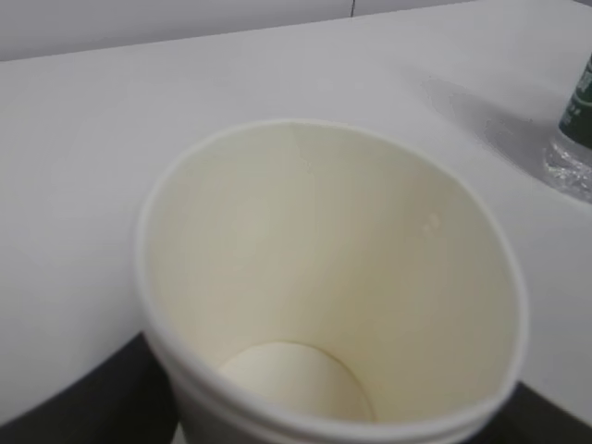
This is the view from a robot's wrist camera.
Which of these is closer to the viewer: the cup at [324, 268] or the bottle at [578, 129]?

cup

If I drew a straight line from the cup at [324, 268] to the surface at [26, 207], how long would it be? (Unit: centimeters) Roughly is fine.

14

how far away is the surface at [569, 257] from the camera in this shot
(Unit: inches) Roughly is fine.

8

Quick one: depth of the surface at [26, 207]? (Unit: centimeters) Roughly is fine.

20

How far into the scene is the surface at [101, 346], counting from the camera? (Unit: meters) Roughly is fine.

0.15

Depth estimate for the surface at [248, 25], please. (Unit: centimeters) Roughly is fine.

42

